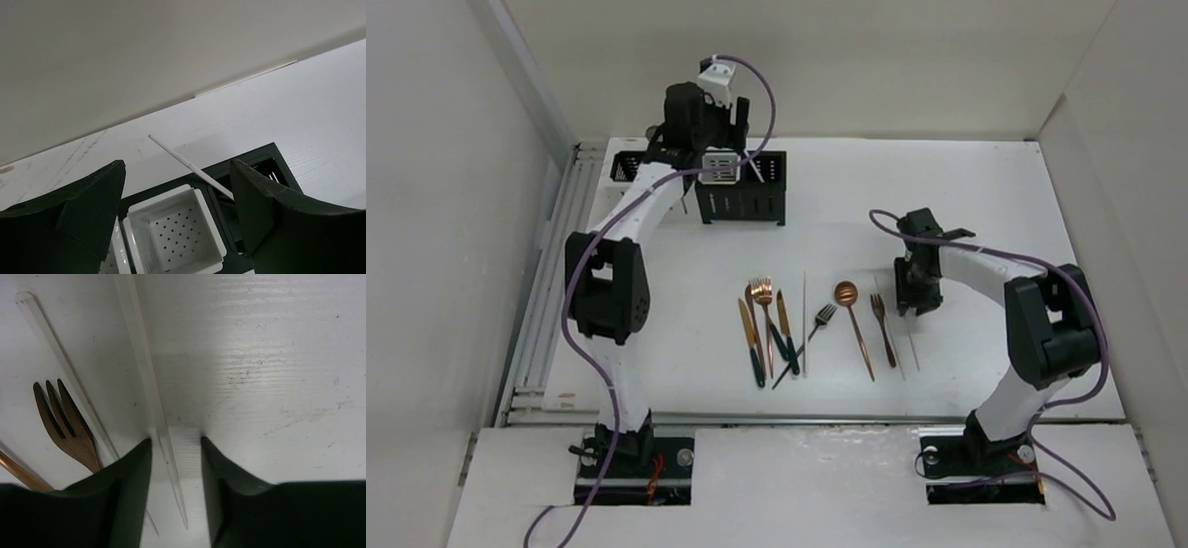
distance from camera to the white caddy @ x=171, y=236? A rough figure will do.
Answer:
About 13 inches.
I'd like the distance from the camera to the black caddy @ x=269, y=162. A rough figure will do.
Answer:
About 10 inches.
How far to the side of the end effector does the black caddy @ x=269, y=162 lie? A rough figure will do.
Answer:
Right 4 inches.
